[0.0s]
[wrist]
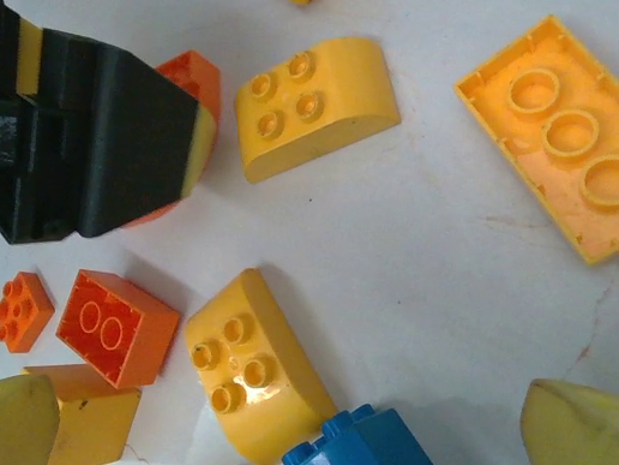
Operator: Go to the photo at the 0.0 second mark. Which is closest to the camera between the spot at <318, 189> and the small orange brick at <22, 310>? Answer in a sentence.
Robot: Pretty sure it's the spot at <318, 189>.
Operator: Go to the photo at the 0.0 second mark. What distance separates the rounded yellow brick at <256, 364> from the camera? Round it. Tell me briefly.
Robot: Roughly 6 inches from the viewpoint.
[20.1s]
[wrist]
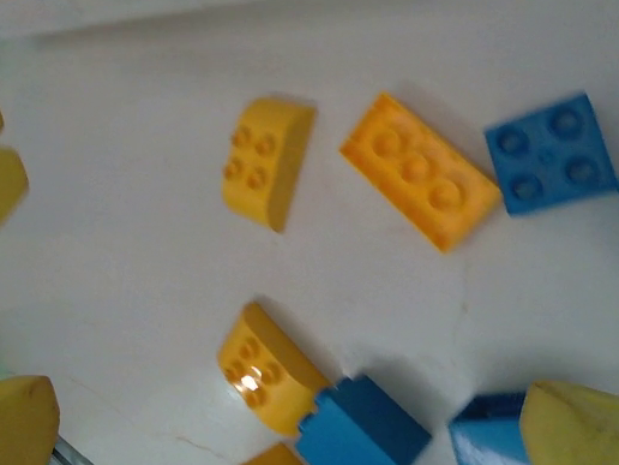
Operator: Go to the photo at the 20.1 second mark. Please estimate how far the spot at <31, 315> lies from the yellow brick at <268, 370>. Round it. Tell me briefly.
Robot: About 11 inches, straight-line.
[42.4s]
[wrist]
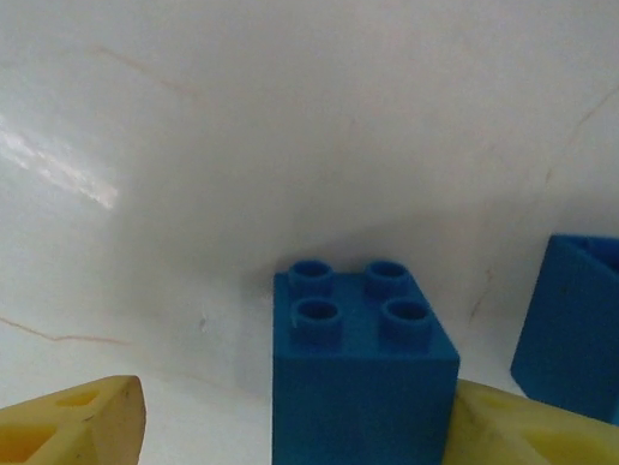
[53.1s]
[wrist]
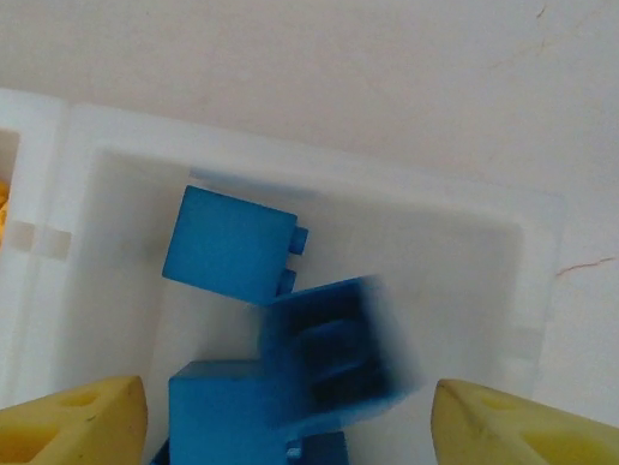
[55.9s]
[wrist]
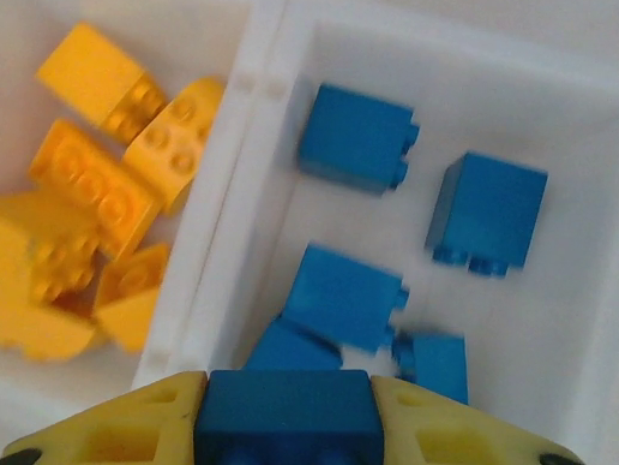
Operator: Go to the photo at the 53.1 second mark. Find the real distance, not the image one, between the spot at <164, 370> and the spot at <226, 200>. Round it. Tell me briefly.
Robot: 3 inches
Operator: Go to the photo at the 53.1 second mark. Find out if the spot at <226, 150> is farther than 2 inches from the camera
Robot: yep
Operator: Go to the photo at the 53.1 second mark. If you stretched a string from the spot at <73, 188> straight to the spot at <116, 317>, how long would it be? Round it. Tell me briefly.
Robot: About 2 inches, straight-line.
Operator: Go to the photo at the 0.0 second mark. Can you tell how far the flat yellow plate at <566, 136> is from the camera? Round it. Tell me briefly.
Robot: Somewhere near 5 inches.
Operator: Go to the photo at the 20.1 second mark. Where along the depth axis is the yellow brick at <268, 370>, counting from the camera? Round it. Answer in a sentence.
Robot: The camera is 9 inches from the yellow brick at <268, 370>.
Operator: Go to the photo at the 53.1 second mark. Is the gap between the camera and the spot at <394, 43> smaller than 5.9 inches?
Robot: nope
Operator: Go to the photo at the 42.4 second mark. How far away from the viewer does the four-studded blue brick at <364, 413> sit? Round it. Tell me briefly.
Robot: About 3 inches.
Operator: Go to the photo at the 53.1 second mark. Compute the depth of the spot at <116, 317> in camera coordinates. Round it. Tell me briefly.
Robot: 6 inches or so.
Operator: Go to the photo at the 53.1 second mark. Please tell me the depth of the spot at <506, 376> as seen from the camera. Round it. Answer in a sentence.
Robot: It's 4 inches away.
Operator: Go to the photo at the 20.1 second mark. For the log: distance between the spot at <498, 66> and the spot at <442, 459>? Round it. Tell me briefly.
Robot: Just about 6 inches.
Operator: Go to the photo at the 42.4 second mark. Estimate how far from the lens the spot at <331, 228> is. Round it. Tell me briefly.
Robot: Maybe 4 inches.
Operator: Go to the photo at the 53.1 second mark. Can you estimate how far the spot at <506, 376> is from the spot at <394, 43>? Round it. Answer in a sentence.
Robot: I get 5 inches.
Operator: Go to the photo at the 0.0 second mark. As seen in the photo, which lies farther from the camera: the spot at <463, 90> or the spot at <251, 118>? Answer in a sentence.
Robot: My answer is the spot at <251, 118>.
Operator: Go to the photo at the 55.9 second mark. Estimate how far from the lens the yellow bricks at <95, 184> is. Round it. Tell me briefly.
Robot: 8 inches, roughly.
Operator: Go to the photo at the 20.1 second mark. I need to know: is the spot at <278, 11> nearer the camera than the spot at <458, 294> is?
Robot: nope
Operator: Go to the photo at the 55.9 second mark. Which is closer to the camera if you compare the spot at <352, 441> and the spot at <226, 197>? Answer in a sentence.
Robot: The spot at <352, 441> is closest.
